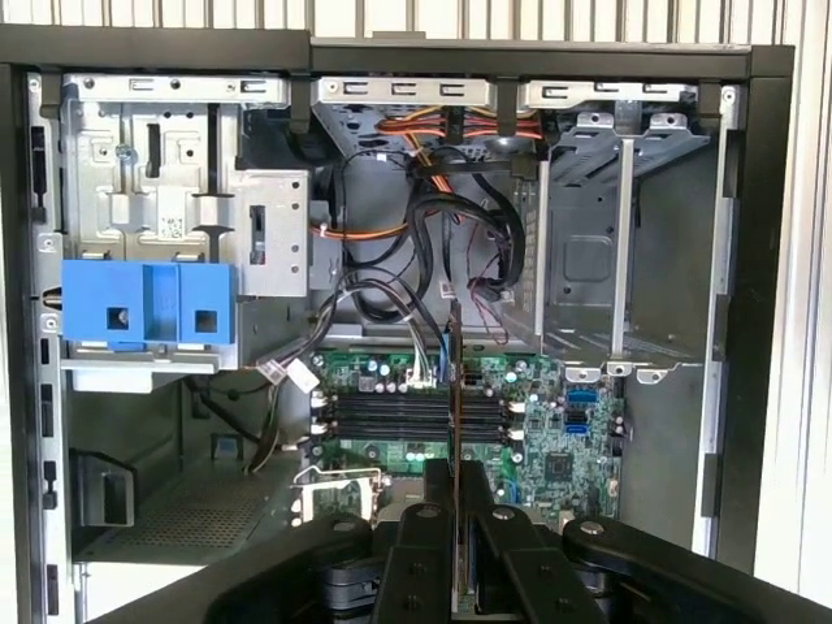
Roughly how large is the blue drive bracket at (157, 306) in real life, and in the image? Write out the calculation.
True span ≈ 8.3 cm
Endpoints: (63, 304), (234, 308)
Span in pixels = √((234 - 63)² + (308 - 304)²) = 171 px
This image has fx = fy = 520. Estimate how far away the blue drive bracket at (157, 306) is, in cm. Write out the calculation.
Depth = focal length · true span / span in pixels = 520 · 8.3 / 171 = 25.2 cm
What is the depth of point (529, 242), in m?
0.288
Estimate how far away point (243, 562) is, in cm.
9.4
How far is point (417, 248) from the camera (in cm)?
33.7
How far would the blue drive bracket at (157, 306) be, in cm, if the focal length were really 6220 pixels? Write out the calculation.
Depth = focal length · true span / span in pixels = 6220 · 8.3 / 171 = 301.9 cm
